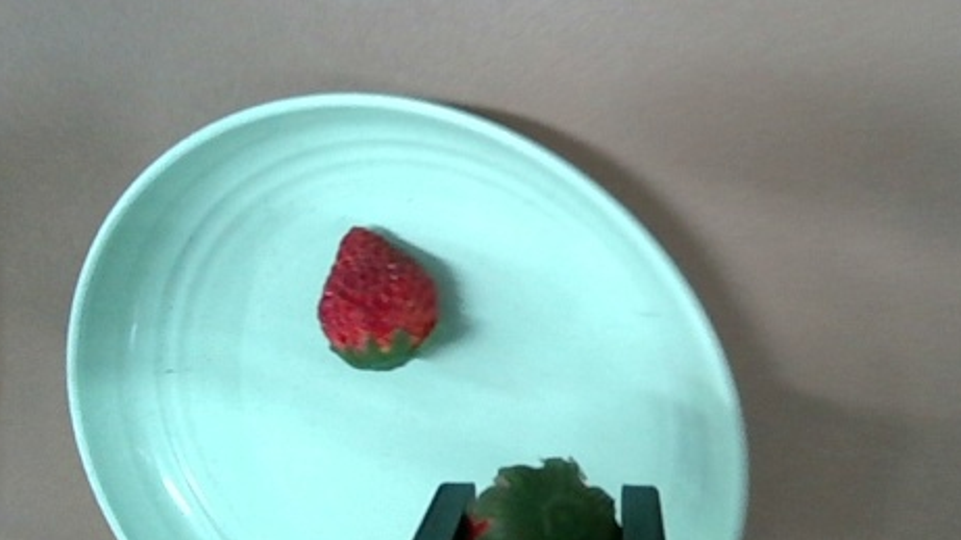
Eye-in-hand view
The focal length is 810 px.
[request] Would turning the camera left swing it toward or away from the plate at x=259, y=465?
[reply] Toward.
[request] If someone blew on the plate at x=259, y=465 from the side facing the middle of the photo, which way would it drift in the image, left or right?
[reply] Left.
